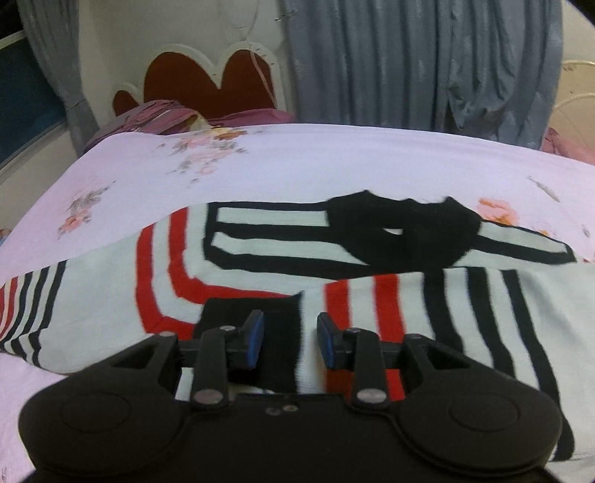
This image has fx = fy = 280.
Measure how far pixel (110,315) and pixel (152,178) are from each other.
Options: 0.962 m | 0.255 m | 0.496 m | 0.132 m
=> 0.255 m
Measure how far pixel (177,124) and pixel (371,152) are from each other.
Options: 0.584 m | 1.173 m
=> 1.173 m
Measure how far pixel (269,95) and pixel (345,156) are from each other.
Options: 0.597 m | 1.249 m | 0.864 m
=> 1.249 m
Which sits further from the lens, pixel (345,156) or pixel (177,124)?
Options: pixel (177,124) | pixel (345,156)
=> pixel (177,124)
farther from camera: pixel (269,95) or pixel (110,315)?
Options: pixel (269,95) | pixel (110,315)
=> pixel (269,95)
